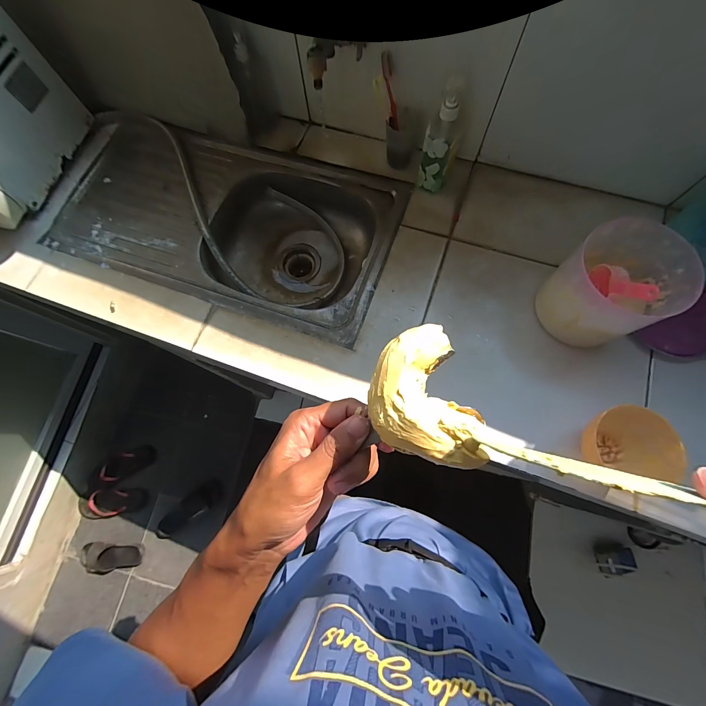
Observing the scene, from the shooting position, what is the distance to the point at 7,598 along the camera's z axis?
45.67 inches

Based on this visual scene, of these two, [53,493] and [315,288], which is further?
[53,493]

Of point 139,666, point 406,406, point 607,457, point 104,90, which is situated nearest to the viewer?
point 406,406

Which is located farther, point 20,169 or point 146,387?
point 146,387

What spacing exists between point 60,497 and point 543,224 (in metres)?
1.87

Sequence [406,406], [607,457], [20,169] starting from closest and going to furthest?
1. [406,406]
2. [607,457]
3. [20,169]

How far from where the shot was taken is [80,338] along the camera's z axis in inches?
49.00

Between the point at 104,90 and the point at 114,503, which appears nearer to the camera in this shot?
the point at 104,90

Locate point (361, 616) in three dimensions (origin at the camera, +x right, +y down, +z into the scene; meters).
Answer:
(0.006, 0.197, 0.237)

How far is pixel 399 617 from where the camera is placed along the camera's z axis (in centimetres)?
25.9

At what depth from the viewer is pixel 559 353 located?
57.6cm

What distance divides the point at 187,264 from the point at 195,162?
0.28m

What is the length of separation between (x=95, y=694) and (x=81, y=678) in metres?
0.02

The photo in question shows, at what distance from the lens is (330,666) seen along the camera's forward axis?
0.627 ft

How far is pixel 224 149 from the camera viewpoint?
0.76 metres

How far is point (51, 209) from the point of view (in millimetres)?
707

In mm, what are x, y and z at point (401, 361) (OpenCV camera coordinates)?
(26, 5, 174)

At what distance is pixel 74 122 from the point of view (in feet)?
2.36

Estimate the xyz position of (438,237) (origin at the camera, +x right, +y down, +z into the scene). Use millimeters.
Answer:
(177, -239, 658)

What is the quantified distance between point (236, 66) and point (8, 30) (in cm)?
40.7

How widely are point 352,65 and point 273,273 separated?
17.66 inches

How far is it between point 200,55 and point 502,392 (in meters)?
0.87

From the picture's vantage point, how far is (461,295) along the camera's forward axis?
620mm
